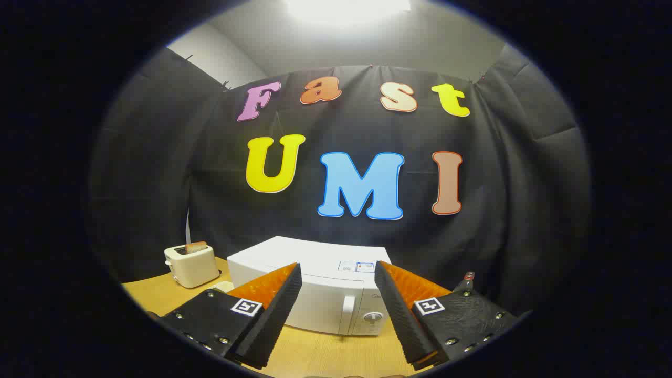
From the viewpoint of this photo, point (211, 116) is 77.5 cm away.
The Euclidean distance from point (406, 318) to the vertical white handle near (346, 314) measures 27.0 cm.
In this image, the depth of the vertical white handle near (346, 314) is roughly 25.5 cm.
